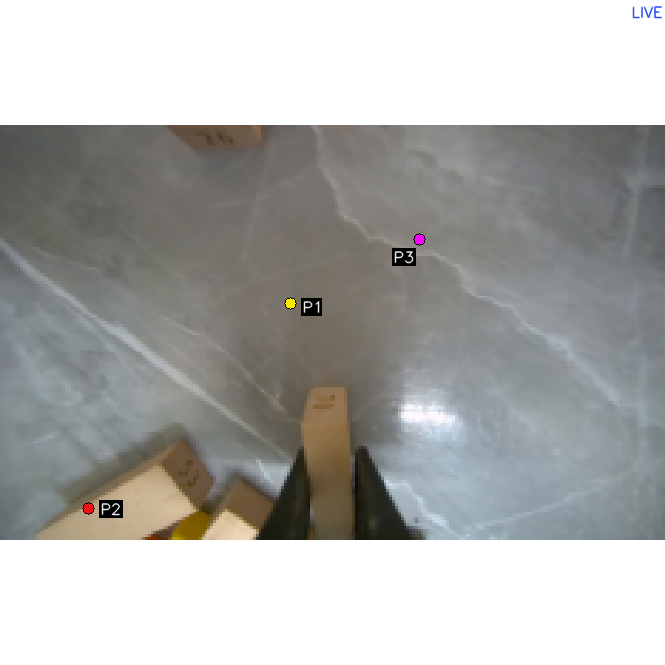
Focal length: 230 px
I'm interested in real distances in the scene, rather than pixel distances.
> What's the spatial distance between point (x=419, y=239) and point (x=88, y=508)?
Close to 6.6 inches.
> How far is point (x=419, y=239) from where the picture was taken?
3.3 inches.
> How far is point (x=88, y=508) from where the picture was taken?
3.9 inches or so.
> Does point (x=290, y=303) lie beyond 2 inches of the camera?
yes
